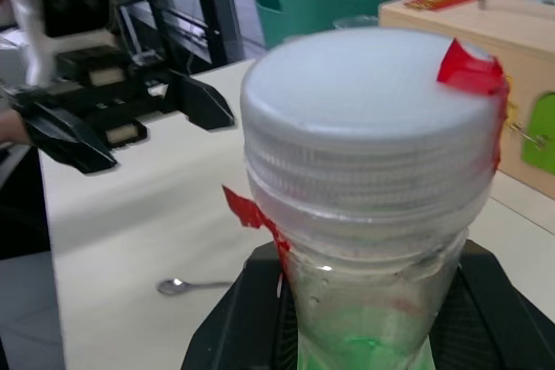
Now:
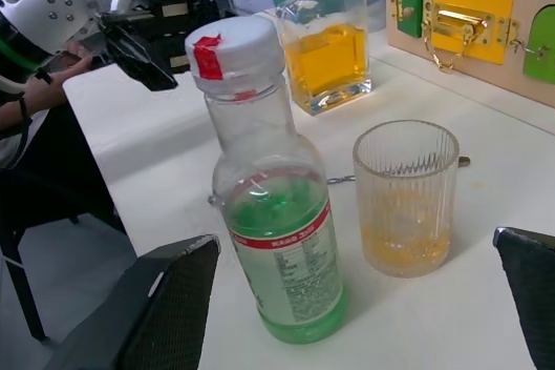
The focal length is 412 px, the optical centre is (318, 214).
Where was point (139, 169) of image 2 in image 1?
[92, 239]
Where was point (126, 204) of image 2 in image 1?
[70, 284]
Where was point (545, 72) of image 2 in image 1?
[544, 161]
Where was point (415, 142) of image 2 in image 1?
hidden
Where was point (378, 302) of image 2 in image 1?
out of view
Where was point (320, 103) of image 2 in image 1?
hidden
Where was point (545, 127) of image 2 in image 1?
[543, 223]
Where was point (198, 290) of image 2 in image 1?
on the gripper
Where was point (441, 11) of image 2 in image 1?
hidden
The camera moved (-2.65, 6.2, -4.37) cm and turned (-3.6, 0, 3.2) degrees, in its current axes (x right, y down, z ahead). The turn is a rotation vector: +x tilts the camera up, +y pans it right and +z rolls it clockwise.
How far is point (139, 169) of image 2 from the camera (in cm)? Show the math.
In image 1: (92, 239)
Lens distortion: small
Corrected for the turn = (92, 239) rotated by (3.6, 0, -3.2) degrees = (94, 226)
Parallax in y = 226 − 169 = 57 px
Pixels from centre = 226 − 214 = 12 px
Depth = (focal length × move down − pixels from centre × move ahead) / parallax = (412 × 6.2 − 12 × (-4.37)) / 57 = (2554.4 − (-52.44)) / 57 = 2606.84 / 57 = 45.7 cm
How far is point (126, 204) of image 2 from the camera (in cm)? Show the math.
In image 1: (70, 284)
Lens distortion: small
Corrected for the turn = (70, 284) rotated by (3.6, 0, -3.2) degrees = (76, 271)
Parallax in y = 271 − 204 = 67 px
Pixels from centre = 271 − 214 = 57 px
Depth = (focal length × move down − pixels from centre × move ahead) / parallax = (412 × 6.2 − 57 × (-4.37)) / 67 = (2554.4 − (-249.09)) / 67 = 2803.49 / 67 = 41.8 cm
